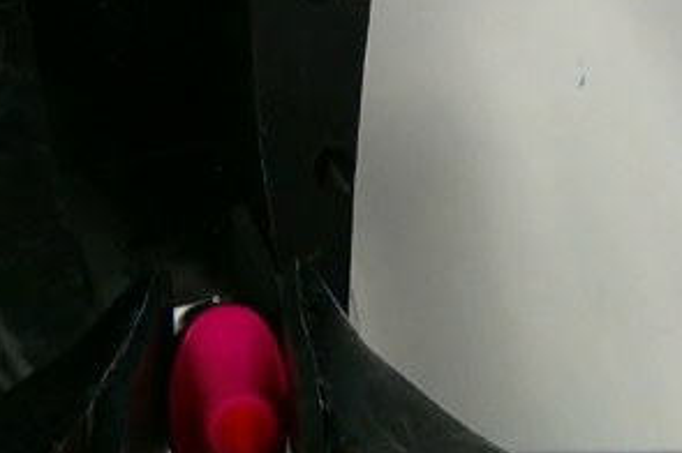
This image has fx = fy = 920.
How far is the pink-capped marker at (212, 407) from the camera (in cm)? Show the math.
True span ≈ 1.1 cm
Endpoints: (169, 407), (287, 407)
Span in the image = 287 − 169 = 118 px
Distance = focal length × true span ÷ span in the image = 920 × 1.1 ÷ 118 = 8.6 cm
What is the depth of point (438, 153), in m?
0.417
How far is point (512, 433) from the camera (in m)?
0.353
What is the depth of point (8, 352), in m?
0.142
